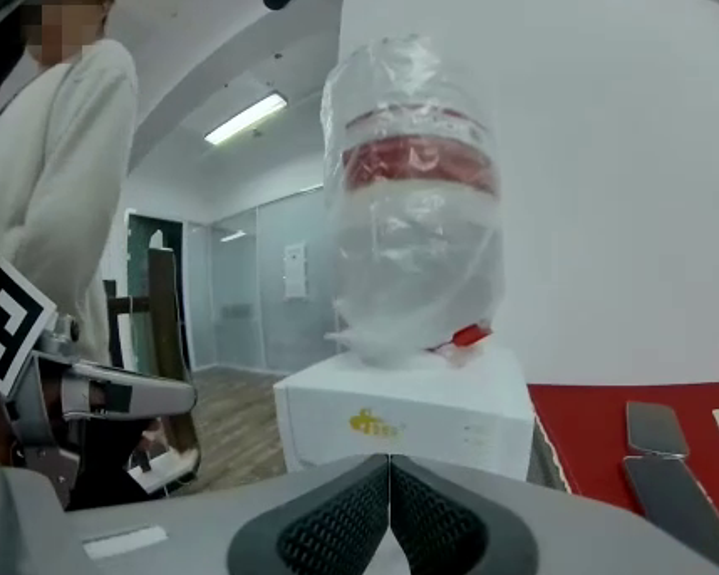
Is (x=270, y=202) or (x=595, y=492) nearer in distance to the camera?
(x=595, y=492)

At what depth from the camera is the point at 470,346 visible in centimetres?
28.7

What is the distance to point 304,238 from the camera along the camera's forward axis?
3019mm

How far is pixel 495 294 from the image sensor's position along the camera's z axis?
27.4cm

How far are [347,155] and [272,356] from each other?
3350 millimetres

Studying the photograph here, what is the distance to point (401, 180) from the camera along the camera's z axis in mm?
252

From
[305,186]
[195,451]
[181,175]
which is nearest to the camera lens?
[195,451]

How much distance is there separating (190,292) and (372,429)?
4373 millimetres

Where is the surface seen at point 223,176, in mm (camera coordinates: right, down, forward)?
(-2084, -1727, 3652)

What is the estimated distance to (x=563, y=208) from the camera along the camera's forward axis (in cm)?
40.0

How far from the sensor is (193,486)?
0.995 m

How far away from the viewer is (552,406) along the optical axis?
303mm

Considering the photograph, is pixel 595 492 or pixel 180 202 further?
pixel 180 202

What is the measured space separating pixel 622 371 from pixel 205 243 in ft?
15.707

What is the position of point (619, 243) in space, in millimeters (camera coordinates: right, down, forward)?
(493, -107, 346)

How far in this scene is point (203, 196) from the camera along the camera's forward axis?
3766 millimetres

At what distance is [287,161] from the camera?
306.4cm

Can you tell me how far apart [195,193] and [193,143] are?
2.844ft

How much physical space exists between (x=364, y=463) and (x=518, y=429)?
155mm

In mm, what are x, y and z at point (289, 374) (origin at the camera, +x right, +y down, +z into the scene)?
(-934, 1108, 3128)

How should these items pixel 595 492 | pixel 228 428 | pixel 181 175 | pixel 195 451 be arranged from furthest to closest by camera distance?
pixel 181 175, pixel 228 428, pixel 195 451, pixel 595 492

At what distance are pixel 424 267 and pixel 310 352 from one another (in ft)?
9.601

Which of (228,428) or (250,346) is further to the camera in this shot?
(250,346)
